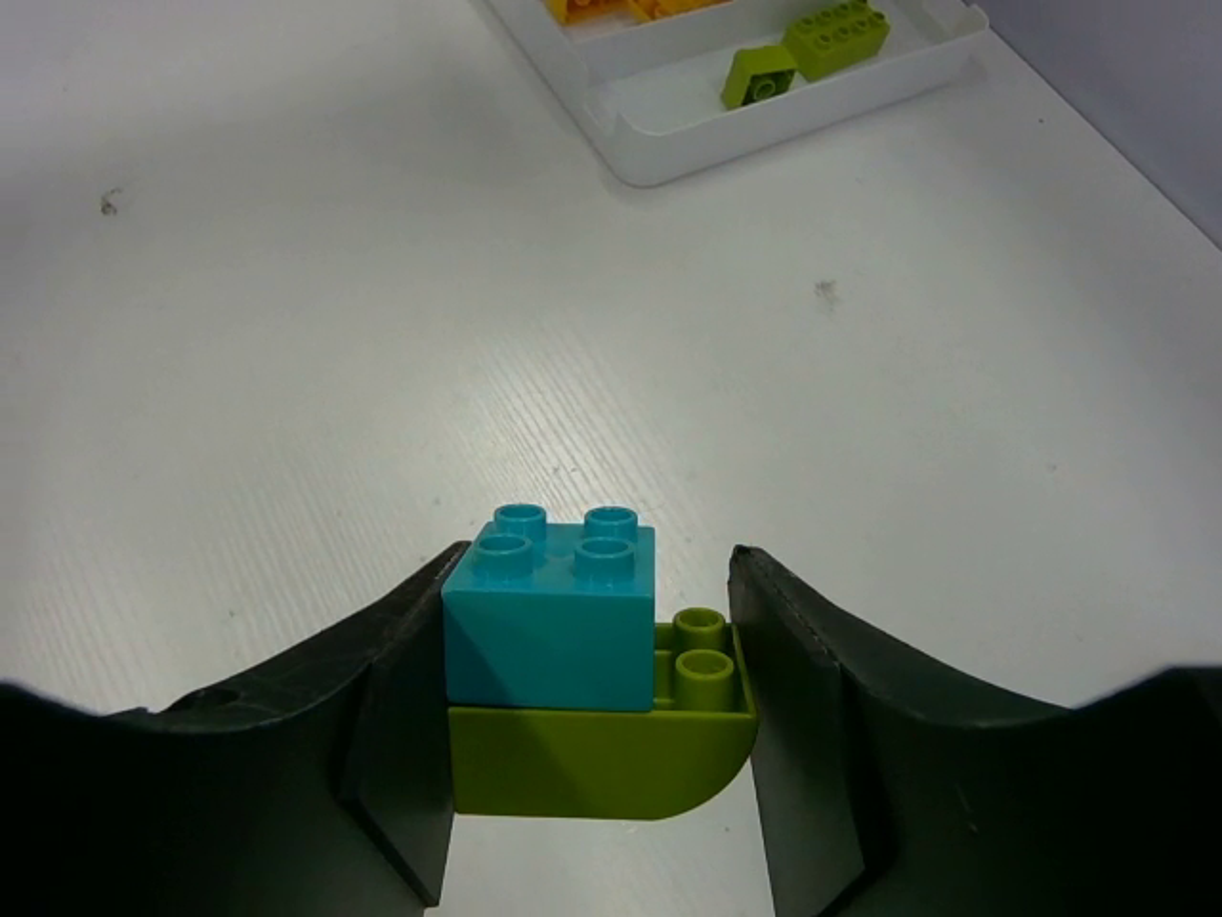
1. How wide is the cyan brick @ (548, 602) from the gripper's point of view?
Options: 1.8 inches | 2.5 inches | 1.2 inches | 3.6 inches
1.2 inches
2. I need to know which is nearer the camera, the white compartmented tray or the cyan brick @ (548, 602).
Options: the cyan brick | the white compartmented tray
the cyan brick
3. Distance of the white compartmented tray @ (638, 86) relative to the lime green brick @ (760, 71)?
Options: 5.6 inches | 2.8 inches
2.8 inches
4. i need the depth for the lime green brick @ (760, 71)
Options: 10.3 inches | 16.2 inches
16.2 inches
